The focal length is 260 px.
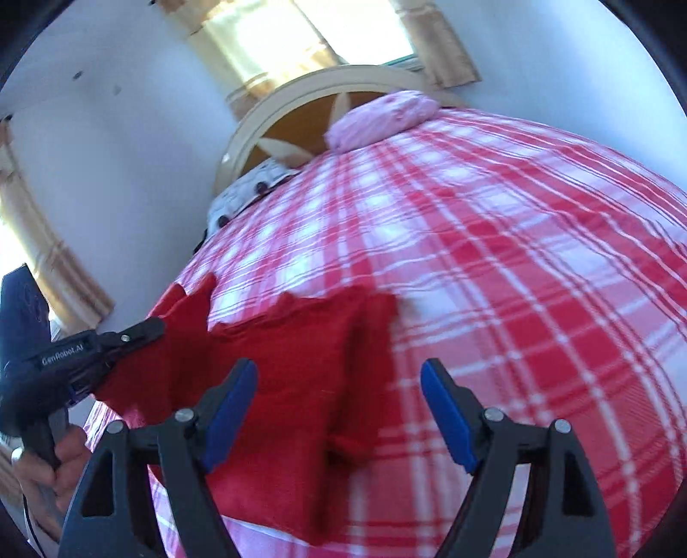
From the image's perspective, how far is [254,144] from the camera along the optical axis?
142.8 cm

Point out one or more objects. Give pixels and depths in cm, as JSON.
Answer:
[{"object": "red-and-white plaid bedspread", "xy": [493, 240], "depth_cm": 24.3}]

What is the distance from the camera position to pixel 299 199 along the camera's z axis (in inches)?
31.11

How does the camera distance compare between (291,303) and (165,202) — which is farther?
(165,202)

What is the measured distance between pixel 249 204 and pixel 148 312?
102.4 centimetres

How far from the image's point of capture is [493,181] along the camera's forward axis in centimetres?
32.8

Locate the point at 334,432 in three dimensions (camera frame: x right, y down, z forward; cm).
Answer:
(-0.1, 9.3, 15.8)

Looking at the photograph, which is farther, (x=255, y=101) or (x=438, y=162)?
(x=255, y=101)

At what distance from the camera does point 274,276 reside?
44.1cm

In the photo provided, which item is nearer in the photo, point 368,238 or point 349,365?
point 349,365

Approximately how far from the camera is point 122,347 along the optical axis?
0.392 ft

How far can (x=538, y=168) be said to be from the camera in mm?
293

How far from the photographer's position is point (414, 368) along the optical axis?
0.185 metres

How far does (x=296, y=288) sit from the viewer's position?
37.0cm

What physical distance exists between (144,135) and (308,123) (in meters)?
1.305

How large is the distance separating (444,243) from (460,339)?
14.0 cm

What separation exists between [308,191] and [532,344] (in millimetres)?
800

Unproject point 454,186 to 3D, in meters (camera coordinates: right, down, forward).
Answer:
(0.194, -0.176, 0.372)
